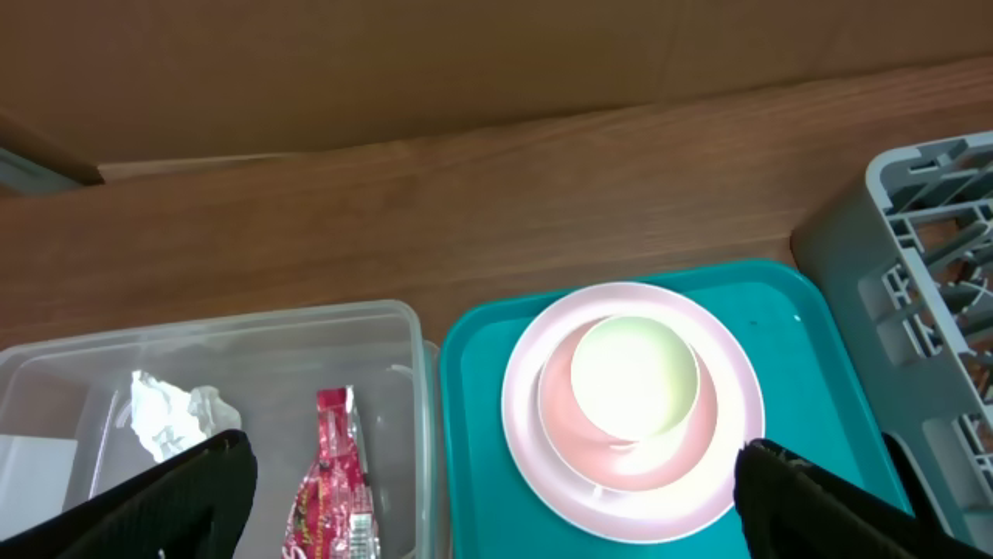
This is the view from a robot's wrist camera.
farther of the pale pink plate seen at (x=711, y=454) and the small white cup seen at (x=633, y=373): The pale pink plate.
distance between the crumpled tissue wad seen at (x=171, y=412) and the red snack wrapper seen at (x=334, y=474): 12.8 cm.
the small white cup seen at (x=633, y=373) breadth: 7.4 cm.
distance camera to the red snack wrapper seen at (x=334, y=474): 36.6 cm.
